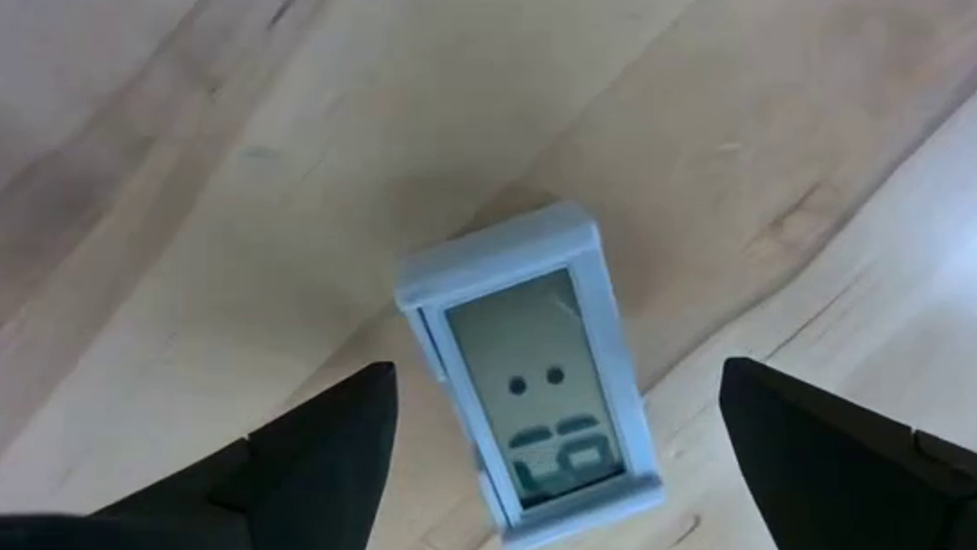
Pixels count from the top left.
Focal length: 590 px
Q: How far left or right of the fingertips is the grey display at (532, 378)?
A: 0.008 m to the left
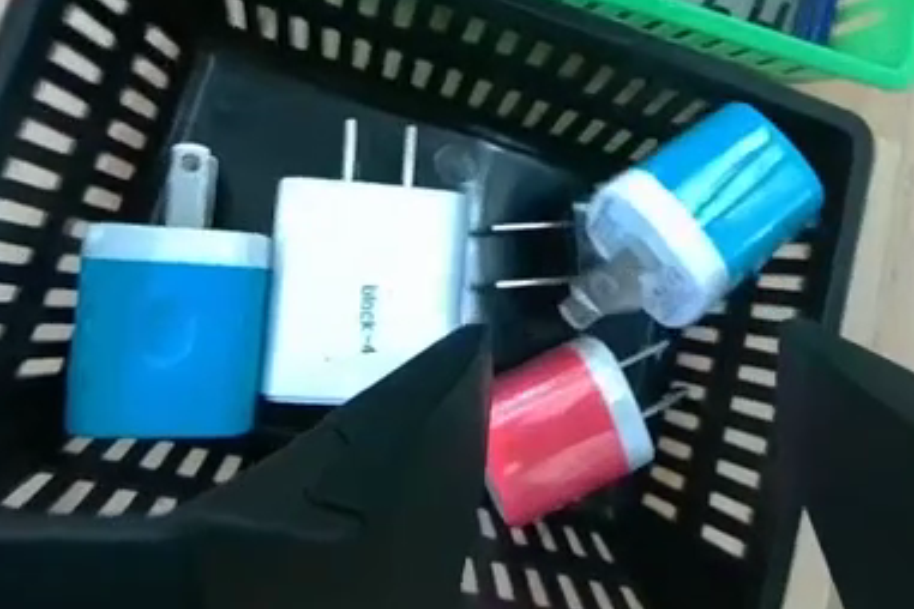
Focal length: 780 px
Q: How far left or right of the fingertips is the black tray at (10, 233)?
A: 0.103 m to the left
